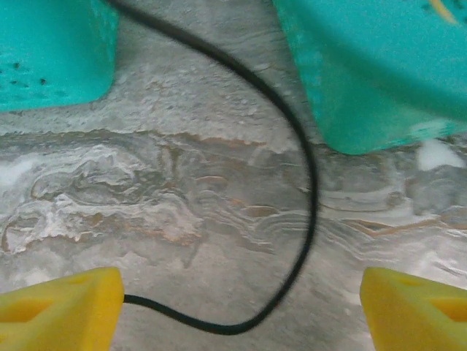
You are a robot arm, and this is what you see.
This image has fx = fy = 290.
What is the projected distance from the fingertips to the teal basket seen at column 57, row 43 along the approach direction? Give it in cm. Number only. 4.8
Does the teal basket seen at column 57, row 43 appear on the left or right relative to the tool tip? left
